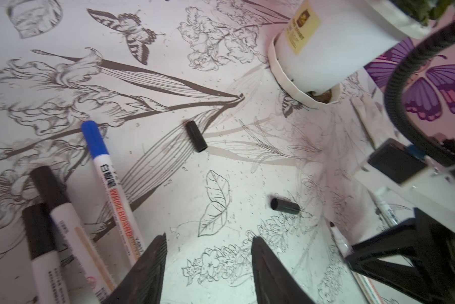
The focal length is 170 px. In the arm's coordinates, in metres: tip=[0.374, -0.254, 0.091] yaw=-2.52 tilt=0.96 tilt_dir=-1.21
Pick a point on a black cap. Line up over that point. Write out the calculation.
Black cap: pixel (38, 233)
Spot straight below the gripper: (177, 243)
Error right in the picture ≈ -0.103 m
Error up in the picture ≈ 0.007 m
Picture right, in the arm's axes = (cos(yaw), sin(yaw)) = (cos(-2.52), sin(-2.52)) = (-0.813, -0.582)
Picture up, in the arm's axes = (-sin(yaw), cos(yaw)) = (0.582, -0.813)
Move = error right × picture right + error up × picture up = -0.103 × (-0.813, -0.582) + 0.007 × (0.582, -0.813) = (0.088, 0.054) m
Goal = tip + move = (0.374, -0.254) + (0.088, 0.054) = (0.462, -0.200) m
Distance to move = √(0.088² + 0.054²) = 0.103 m
Already lined up (within 0.02 m)? 0.103 ≥ 0.02, so no
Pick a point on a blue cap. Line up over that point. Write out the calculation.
Blue cap: pixel (97, 148)
Spot straight below the gripper: (177, 243)
Error right in the picture ≈ -0.081 m
Error up in the picture ≈ 0.073 m
Picture right, in the arm's axes = (cos(yaw), sin(yaw)) = (cos(-2.52), sin(-2.52)) = (-0.813, -0.582)
Picture up, in the arm's axes = (-sin(yaw), cos(yaw)) = (0.582, -0.813)
Move = error right × picture right + error up × picture up = -0.081 × (-0.813, -0.582) + 0.073 × (0.582, -0.813) = (0.108, -0.012) m
Goal = tip + move = (0.374, -0.254) + (0.108, -0.012) = (0.482, -0.266) m
Distance to move = √(0.108² + (-0.012)²) = 0.109 m
Already lined up (within 0.02 m)? 0.109 ≥ 0.02, so no
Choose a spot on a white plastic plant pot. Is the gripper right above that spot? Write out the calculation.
White plastic plant pot: pixel (336, 34)
Spot straight below the gripper: (177, 243)
Error right in the picture ≈ 0.178 m
Error up in the picture ≈ 0.231 m
Picture right, in the arm's axes = (cos(yaw), sin(yaw)) = (cos(-2.52), sin(-2.52)) = (-0.813, -0.582)
Picture up, in the arm's axes = (-sin(yaw), cos(yaw)) = (0.582, -0.813)
Move = error right × picture right + error up × picture up = 0.178 × (-0.813, -0.582) + 0.231 × (0.582, -0.813) = (-0.010, -0.291) m
Goal = tip + move = (0.374, -0.254) + (-0.010, -0.291) = (0.364, -0.545) m
Distance to move = √((-0.010)² + (-0.291)²) = 0.291 m
Lined up (within 0.02 m)? 0.291 ≥ 0.02, so no
